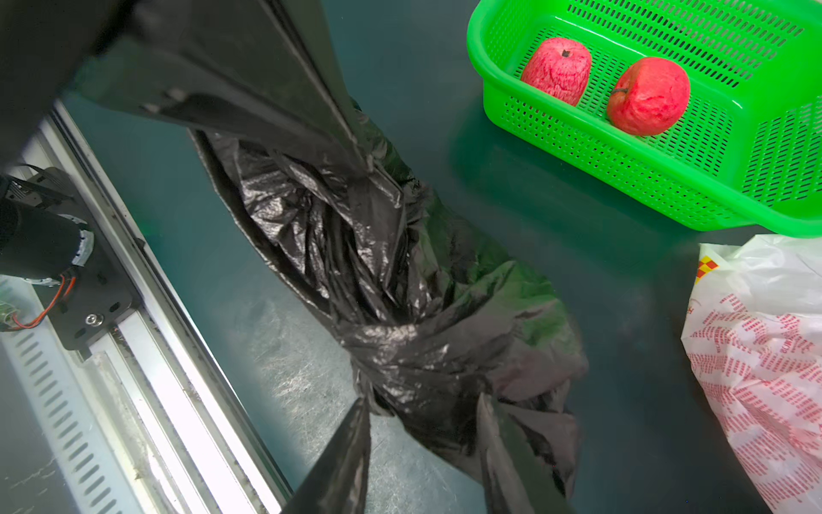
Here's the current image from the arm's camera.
[request] Tapping the apple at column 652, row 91 on its left edge sends it which way, away from the centre or toward the centre of the image?
A) away from the centre
B) toward the centre
[reply] A
[request] If the gripper slid straight sideways into the apple, which side of the apple, as the camera sees it, would not take the hit, left or right?
A) left
B) right
[reply] B
